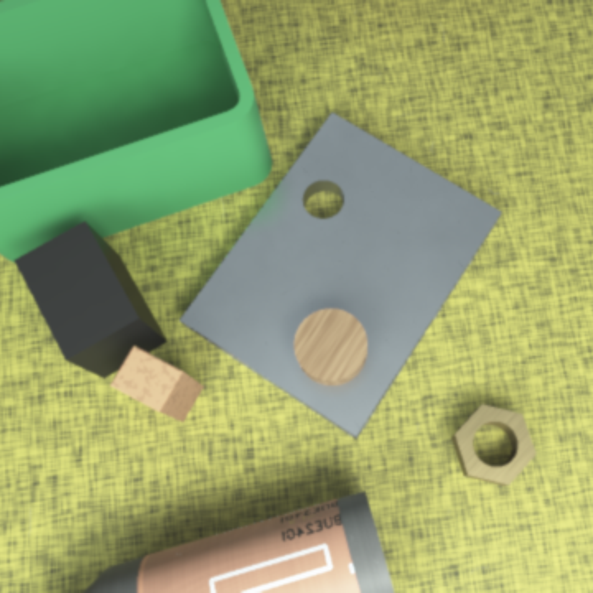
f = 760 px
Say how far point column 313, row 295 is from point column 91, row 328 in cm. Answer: 12.1
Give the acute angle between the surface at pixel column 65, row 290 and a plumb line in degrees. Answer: 90
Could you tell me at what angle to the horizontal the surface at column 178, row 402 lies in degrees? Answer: 90
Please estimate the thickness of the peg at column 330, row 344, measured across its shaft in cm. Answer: 4.0
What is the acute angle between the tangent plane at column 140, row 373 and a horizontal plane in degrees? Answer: 0
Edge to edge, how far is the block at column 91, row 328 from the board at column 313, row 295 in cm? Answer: 1.3
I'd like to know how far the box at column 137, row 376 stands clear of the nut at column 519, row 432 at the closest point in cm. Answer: 14.4
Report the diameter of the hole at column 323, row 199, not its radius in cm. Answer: 2.5
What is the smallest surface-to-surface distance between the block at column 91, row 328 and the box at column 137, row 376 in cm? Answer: 0.9
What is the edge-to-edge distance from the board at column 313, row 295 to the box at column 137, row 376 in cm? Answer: 2.3
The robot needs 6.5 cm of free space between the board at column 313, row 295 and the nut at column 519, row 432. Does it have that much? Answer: no
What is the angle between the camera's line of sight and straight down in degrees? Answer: 16
